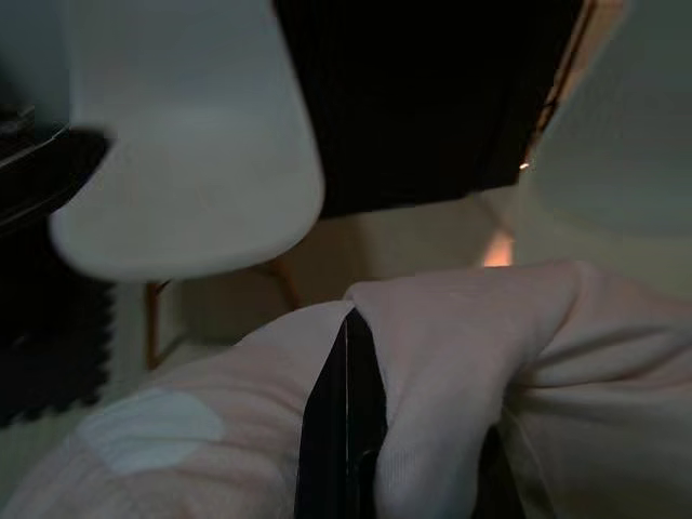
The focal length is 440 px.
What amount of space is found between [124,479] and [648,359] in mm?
104

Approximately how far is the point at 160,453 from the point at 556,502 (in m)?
0.082

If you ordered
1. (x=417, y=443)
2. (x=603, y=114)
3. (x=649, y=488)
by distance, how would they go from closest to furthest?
1. (x=417, y=443)
2. (x=649, y=488)
3. (x=603, y=114)

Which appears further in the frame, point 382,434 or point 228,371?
point 228,371

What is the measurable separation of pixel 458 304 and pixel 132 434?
2.91 inches

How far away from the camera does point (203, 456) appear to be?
8.0 cm

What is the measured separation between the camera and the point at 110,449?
91mm

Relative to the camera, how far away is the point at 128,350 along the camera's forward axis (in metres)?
0.937

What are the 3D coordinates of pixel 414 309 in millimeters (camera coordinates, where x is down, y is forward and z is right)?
(11, 88, 14)

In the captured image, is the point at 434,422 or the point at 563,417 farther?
the point at 563,417

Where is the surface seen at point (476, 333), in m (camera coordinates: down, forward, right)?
(0.014, 0.078, 0.023)

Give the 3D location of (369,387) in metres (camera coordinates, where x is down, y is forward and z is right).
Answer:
(0.022, 0.072, 0.004)

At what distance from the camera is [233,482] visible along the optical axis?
0.250ft

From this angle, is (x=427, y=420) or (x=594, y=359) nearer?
(x=427, y=420)

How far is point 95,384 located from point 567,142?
96.4 cm

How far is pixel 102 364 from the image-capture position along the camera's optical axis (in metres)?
0.914

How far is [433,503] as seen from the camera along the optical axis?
0.203 feet

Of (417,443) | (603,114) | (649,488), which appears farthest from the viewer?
(603,114)

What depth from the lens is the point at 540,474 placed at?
0.092 meters

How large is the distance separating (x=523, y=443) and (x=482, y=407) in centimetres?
4.0

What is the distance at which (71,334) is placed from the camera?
0.959 metres

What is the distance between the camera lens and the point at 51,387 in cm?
88.3
